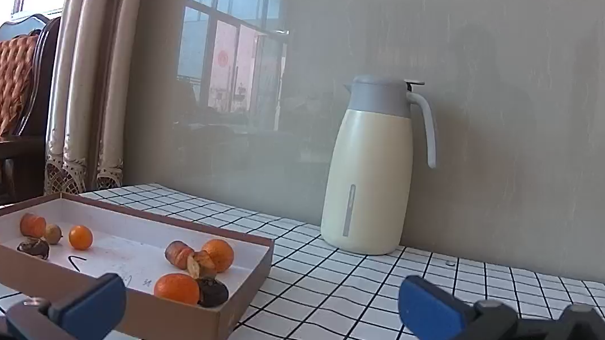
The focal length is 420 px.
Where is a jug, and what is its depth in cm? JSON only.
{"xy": [368, 173], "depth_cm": 62.0}
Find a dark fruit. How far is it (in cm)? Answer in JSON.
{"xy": [213, 292], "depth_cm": 41.1}
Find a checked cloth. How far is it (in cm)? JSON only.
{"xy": [387, 303], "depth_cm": 47.0}
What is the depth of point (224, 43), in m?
0.868
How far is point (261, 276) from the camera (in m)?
0.471
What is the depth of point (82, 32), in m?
0.860
